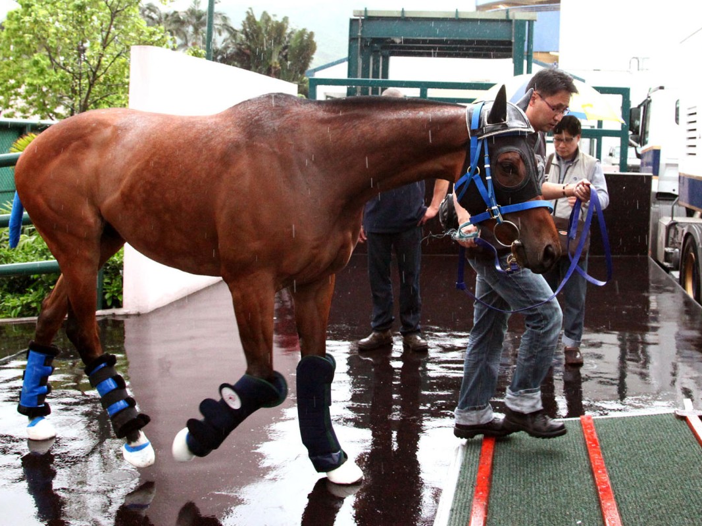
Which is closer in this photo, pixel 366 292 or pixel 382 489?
pixel 382 489

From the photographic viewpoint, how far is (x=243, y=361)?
6254mm

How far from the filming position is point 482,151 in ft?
11.5

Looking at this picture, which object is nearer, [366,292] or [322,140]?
[322,140]

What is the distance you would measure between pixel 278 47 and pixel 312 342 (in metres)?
75.3

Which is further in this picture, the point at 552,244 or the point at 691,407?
the point at 691,407

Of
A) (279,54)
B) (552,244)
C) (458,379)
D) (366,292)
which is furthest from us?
(279,54)

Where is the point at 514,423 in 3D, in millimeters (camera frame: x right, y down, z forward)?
(851, 835, 4378)

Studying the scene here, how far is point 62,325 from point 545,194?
4.63m

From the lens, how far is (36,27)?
21125 millimetres

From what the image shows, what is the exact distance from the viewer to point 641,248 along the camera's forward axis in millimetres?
12532

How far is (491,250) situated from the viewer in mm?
4070

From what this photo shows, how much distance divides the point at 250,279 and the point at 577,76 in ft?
47.6

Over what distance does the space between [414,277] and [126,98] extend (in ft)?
52.8

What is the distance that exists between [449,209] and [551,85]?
0.79 metres

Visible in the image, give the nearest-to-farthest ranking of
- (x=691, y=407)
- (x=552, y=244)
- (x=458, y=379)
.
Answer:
(x=552, y=244)
(x=691, y=407)
(x=458, y=379)

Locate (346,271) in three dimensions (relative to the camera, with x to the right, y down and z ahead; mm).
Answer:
(-60, 106, 10836)

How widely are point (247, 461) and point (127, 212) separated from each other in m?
1.37

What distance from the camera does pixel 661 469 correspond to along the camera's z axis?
408 centimetres

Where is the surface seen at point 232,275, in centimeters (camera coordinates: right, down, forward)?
(-53, 5, 372)

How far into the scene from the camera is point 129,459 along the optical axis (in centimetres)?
403

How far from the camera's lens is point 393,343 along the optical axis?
693 cm

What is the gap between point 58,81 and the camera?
67.9 feet
